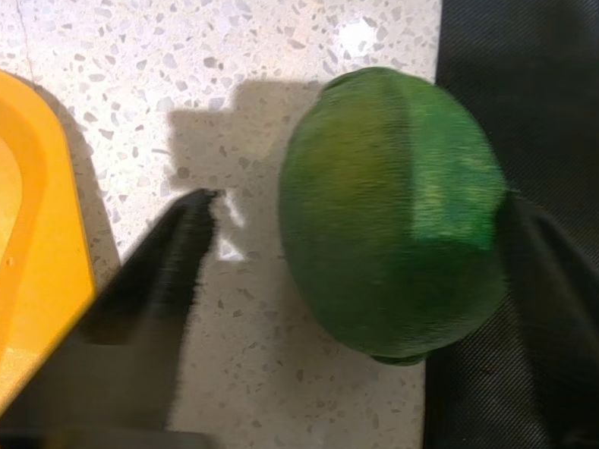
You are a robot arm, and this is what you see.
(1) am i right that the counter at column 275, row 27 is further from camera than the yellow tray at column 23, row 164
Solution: Yes
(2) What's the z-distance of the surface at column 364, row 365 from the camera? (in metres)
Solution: 0.162 m
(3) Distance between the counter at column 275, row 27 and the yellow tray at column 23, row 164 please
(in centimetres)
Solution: 8.5 cm
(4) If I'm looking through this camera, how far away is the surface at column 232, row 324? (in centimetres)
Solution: 15.0 cm
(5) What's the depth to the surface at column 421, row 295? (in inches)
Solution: 4.5 in
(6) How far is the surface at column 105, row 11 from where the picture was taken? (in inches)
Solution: 5.7 in
